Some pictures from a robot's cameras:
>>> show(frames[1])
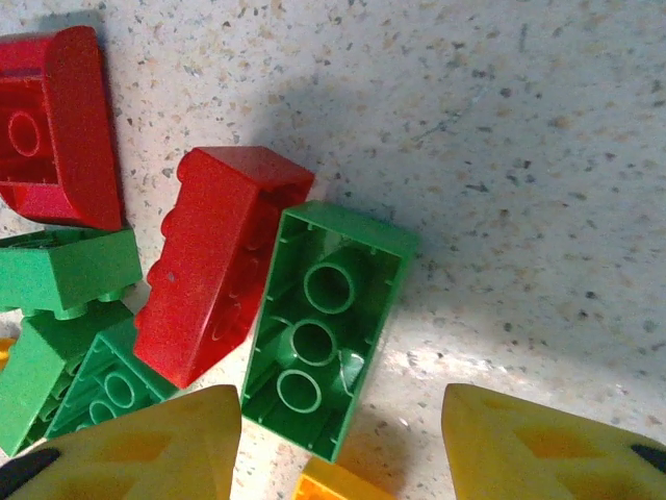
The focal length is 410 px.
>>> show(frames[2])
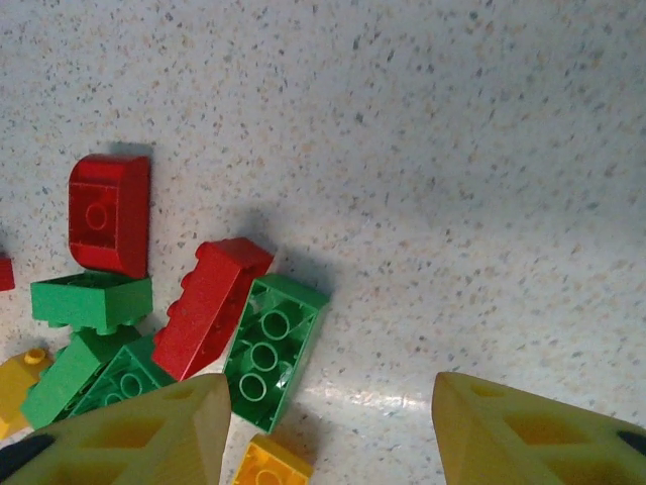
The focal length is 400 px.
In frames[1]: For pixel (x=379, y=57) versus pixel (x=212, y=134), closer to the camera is pixel (x=379, y=57).
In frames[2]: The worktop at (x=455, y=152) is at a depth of 6.4 in.
